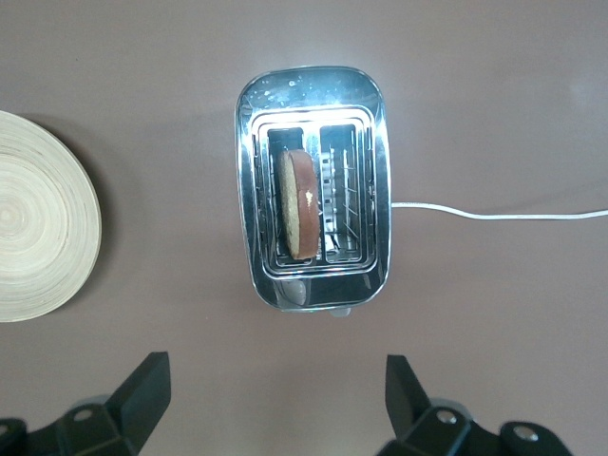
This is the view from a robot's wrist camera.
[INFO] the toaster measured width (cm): 15.4
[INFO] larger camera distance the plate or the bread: plate
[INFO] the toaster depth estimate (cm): 35.5
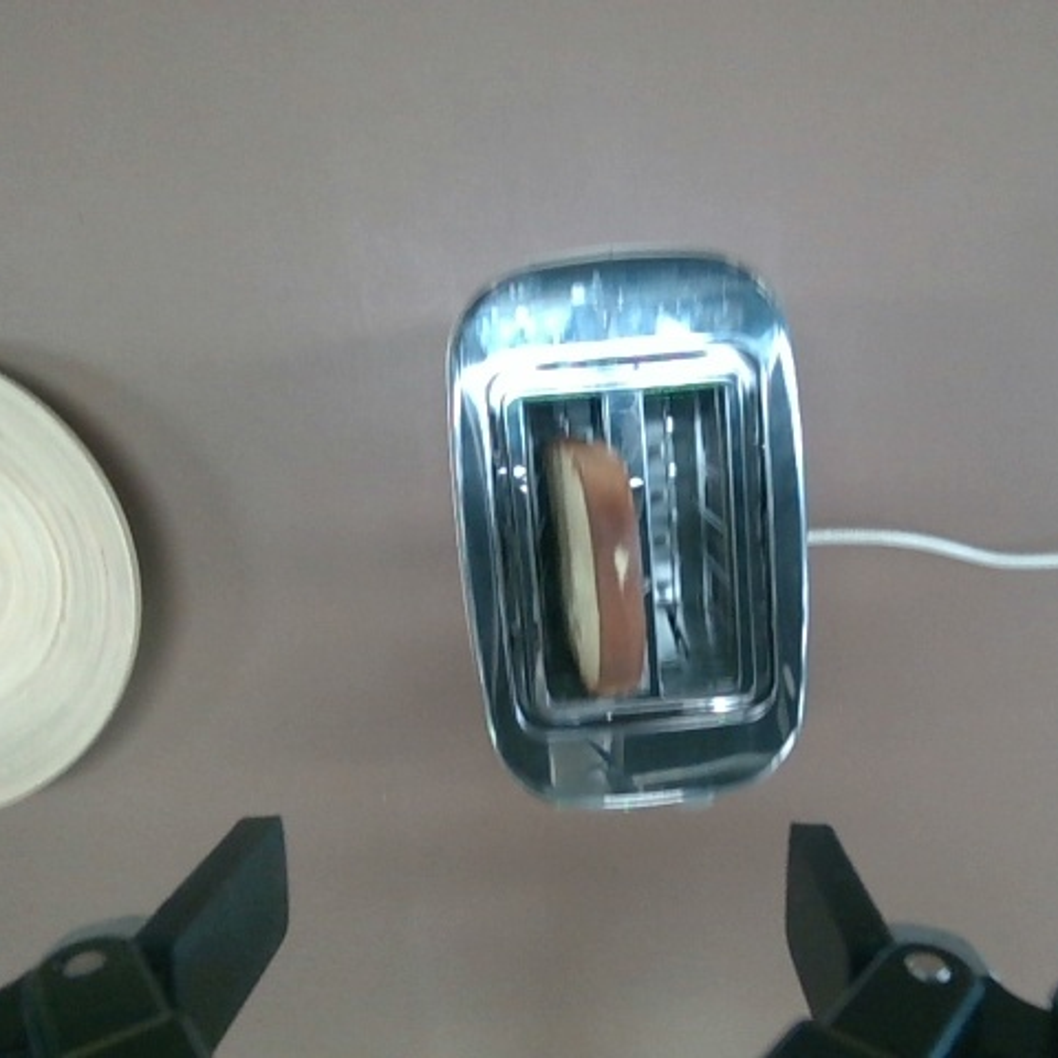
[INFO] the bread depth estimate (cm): 32.2
